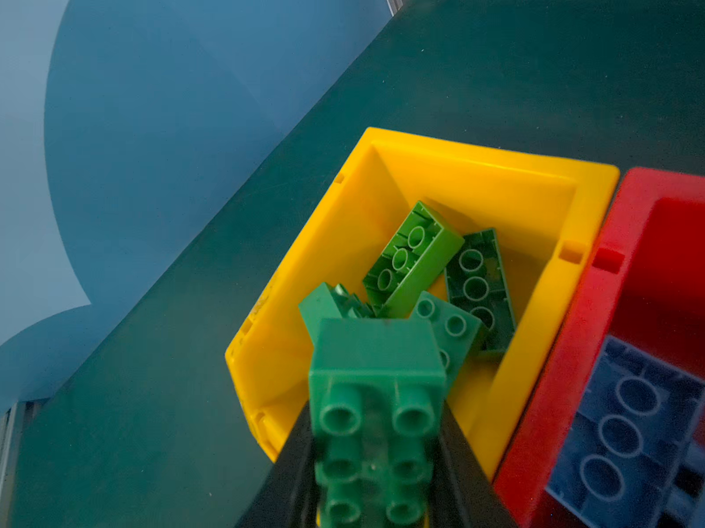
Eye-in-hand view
<question>Quick one: depth of point (110,63) in inches?</question>
<answer>about 10.5in</answer>
<question>Quick one: depth of point (279,35) in inches?</question>
<answer>about 12.8in</answer>
<question>Quick one: depth of point (468,169) in inches?</question>
<answer>about 5.2in</answer>
<question>Quick one: depth of point (81,433) in inches?</question>
<answer>about 12.6in</answer>
<question>Quick one: depth of point (315,25) in inches?</question>
<answer>about 13.3in</answer>
<question>Quick one: depth of point (525,440) in inches?</question>
<answer>about 3.4in</answer>
